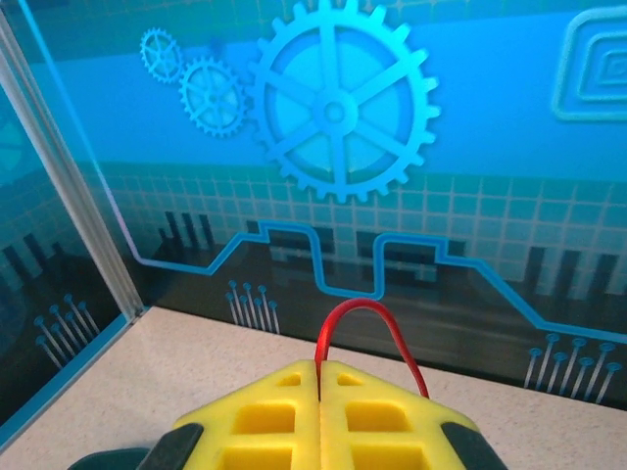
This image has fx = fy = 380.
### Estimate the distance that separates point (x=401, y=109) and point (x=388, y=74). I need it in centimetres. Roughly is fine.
5 cm.

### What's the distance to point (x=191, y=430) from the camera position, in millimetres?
62 mm.

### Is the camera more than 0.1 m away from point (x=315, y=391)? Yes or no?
No.

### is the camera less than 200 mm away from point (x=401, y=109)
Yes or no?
No.

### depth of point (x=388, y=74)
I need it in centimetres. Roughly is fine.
50 cm.

